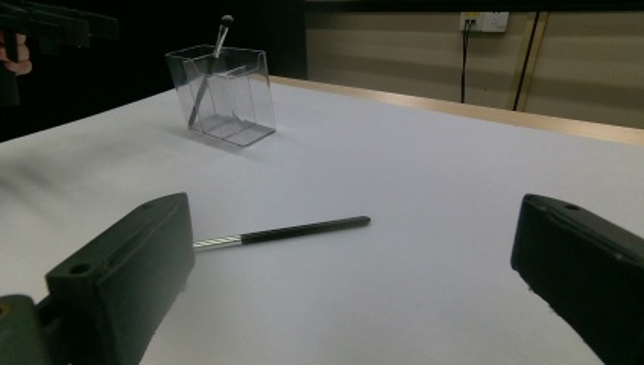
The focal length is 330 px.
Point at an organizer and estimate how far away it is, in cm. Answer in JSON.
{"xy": [224, 93], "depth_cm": 36.9}
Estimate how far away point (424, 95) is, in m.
1.553
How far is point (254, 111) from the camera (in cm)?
39.4
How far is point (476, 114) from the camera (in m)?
0.477
